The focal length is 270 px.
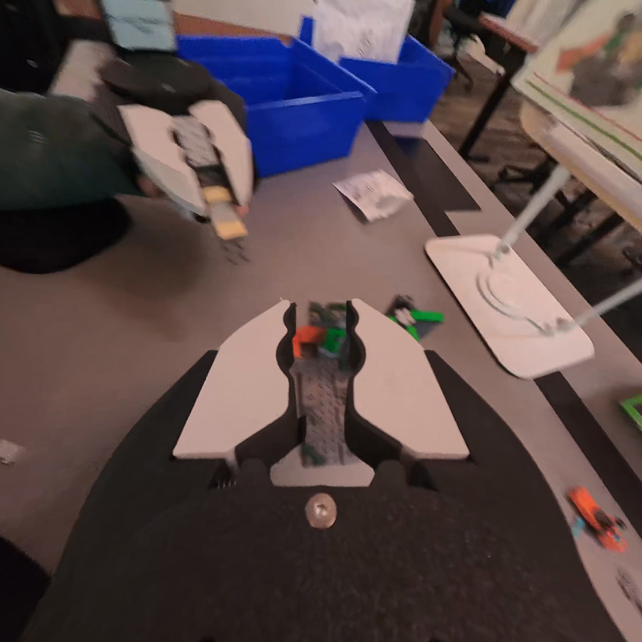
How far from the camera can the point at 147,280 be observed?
28.7cm

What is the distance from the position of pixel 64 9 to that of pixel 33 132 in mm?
2000

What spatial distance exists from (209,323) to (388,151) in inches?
19.91

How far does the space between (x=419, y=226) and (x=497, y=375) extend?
25.2cm

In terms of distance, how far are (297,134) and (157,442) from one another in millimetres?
443

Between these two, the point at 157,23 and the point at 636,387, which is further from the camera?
the point at 636,387

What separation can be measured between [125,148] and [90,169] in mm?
126

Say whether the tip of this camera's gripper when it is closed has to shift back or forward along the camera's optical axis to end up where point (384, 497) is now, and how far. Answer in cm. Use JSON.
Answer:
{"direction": "back", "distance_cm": 9.3}

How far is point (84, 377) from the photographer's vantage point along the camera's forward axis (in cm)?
22.7

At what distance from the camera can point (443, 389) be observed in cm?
7.9

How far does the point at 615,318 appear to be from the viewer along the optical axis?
5.030 ft

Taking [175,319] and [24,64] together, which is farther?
[24,64]

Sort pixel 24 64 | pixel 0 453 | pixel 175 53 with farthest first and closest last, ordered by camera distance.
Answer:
pixel 24 64, pixel 175 53, pixel 0 453

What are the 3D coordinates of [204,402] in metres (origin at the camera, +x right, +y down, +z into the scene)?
(-0.032, 0.023, 0.075)

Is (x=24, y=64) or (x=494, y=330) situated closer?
(x=494, y=330)

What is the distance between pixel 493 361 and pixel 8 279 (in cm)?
51.4

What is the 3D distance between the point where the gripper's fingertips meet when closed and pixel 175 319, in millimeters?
193

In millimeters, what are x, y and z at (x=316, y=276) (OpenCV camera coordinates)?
(-6, -56, 336)

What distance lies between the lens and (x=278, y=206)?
392 millimetres

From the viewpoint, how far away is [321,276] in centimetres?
33.7

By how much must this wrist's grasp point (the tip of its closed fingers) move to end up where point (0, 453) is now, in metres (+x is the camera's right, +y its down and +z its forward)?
(-0.220, 0.100, 0.041)

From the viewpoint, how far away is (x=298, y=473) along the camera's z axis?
0.220 metres

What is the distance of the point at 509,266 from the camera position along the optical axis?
41.4 centimetres

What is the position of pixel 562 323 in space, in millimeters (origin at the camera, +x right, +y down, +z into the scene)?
(304, 4, 339)

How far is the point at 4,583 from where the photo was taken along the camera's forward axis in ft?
0.498

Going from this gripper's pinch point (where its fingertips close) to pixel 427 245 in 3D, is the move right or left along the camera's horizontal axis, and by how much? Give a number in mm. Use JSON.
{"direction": "right", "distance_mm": 159}

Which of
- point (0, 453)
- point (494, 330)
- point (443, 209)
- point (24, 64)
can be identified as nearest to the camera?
point (0, 453)
